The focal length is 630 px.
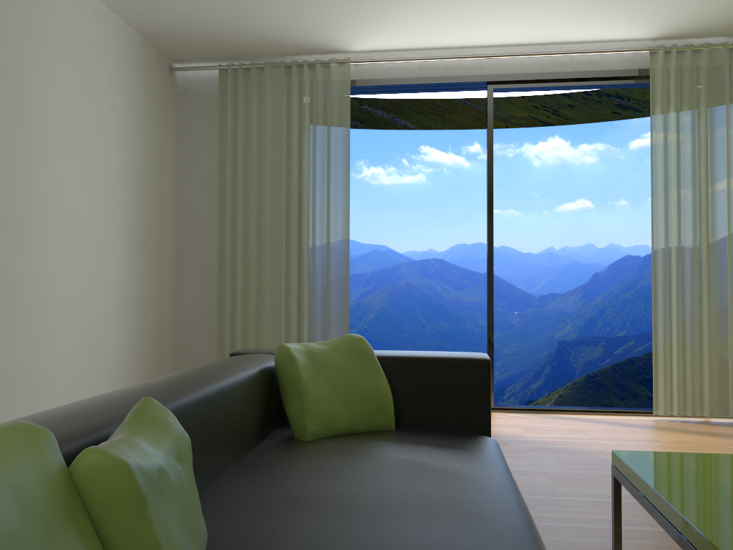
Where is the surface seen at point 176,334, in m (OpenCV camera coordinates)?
(-1.48, 0.46, 4.94)

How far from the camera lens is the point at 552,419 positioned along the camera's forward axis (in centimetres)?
436

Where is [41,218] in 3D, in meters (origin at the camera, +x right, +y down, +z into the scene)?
(-1.69, -0.29, 3.31)

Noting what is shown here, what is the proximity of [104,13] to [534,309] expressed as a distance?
27.3 feet

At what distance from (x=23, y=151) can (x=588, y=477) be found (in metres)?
3.17

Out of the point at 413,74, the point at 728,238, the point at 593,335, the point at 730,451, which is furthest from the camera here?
the point at 593,335

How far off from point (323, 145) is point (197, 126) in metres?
1.05

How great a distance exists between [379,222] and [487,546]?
31.9 feet

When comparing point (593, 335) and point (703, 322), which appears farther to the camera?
point (593, 335)

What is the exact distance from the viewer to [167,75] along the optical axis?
4.81 m

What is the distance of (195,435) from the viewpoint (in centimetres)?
150

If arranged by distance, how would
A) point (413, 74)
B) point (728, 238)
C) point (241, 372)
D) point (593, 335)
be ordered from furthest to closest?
point (593, 335)
point (413, 74)
point (728, 238)
point (241, 372)

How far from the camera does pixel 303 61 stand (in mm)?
4724

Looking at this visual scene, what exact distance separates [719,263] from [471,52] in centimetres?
229

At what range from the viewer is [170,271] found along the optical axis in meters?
4.86

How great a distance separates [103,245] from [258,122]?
1.54 metres

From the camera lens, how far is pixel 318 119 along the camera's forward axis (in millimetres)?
4706

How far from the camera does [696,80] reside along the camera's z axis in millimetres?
4426

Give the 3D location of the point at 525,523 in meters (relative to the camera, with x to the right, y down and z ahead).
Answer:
(0.36, 0.55, 1.42)

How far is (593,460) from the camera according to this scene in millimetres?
3289

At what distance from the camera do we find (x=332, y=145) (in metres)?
4.68

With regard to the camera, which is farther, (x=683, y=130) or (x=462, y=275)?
(x=462, y=275)
